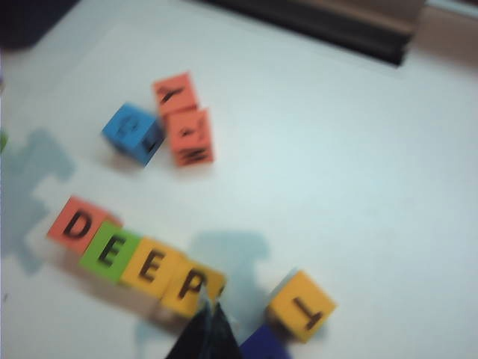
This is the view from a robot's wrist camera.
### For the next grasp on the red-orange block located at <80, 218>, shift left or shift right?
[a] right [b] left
b

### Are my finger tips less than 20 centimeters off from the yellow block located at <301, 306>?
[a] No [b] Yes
a

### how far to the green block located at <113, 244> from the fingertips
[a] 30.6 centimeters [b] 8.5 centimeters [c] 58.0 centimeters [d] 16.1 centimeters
a

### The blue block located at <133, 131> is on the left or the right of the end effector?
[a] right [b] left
b

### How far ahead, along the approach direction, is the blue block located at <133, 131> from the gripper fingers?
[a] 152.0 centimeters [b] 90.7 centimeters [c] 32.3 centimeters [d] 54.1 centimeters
c

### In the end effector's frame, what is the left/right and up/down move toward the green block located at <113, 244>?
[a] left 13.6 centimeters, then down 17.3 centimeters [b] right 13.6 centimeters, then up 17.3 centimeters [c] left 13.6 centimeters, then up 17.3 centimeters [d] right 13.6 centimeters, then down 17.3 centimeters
a

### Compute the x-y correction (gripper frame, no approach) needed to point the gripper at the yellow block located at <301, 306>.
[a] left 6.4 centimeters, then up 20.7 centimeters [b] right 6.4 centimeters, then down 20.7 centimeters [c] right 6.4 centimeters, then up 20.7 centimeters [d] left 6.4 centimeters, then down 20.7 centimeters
b

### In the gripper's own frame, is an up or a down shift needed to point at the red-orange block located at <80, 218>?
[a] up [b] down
b

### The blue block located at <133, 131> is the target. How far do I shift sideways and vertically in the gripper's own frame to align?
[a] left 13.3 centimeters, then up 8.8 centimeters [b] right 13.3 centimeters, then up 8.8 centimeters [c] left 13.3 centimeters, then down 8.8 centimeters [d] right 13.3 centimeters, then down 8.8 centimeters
c

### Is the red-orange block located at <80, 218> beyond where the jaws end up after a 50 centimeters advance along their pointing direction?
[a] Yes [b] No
b

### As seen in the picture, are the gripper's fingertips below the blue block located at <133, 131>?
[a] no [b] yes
b

